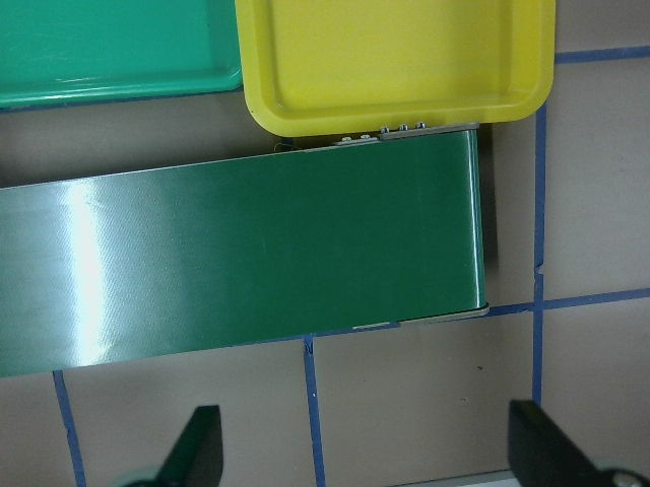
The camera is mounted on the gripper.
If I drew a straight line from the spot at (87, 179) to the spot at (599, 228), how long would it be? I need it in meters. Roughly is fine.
0.47m
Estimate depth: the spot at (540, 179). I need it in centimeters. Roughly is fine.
46cm
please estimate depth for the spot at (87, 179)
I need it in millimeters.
359mm
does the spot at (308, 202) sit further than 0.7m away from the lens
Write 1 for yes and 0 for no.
0
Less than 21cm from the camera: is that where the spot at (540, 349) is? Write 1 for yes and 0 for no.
0
